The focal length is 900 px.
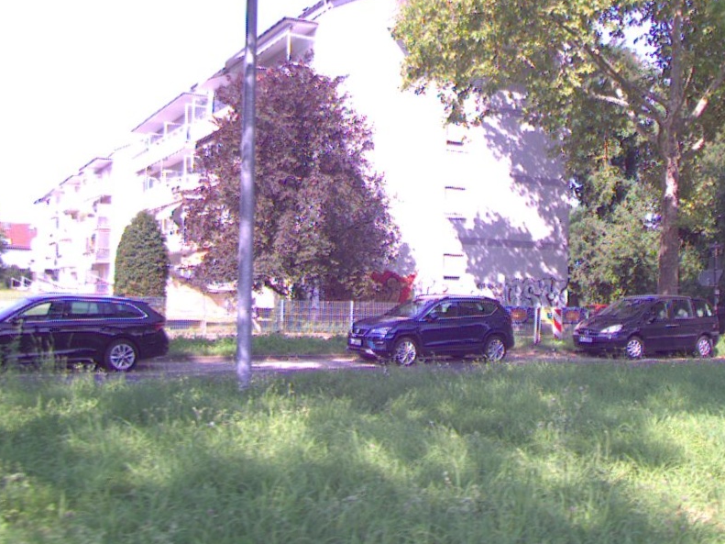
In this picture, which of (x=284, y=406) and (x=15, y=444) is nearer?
(x=15, y=444)

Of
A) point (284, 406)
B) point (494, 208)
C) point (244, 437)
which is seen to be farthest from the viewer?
point (494, 208)

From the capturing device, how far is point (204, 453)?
5864mm

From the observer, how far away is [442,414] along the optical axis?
26.9 ft

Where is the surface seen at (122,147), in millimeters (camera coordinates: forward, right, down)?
(76685, -20065, -9982)

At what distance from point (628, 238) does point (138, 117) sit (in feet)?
107

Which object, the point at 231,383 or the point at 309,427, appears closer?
the point at 309,427

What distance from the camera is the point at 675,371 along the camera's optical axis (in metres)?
11.6

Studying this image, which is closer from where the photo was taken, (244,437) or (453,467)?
(453,467)

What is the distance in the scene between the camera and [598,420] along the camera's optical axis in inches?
296

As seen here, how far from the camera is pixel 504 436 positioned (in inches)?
274

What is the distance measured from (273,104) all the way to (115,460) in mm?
24917

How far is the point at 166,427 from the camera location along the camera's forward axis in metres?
6.94

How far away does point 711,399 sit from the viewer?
30.8ft

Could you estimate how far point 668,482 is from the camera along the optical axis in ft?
18.6

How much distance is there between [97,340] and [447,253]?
2245cm

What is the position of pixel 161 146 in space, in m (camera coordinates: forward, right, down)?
(54.34, -11.89, -7.14)

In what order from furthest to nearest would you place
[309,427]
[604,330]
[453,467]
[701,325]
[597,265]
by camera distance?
[597,265] → [701,325] → [604,330] → [309,427] → [453,467]

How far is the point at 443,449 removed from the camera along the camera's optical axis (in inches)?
234

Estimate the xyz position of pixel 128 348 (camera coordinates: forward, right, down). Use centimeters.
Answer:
(1825, -466, 147)

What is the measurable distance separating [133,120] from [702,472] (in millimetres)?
59598

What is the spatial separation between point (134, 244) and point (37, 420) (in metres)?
20.9

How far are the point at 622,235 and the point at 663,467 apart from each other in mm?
52250
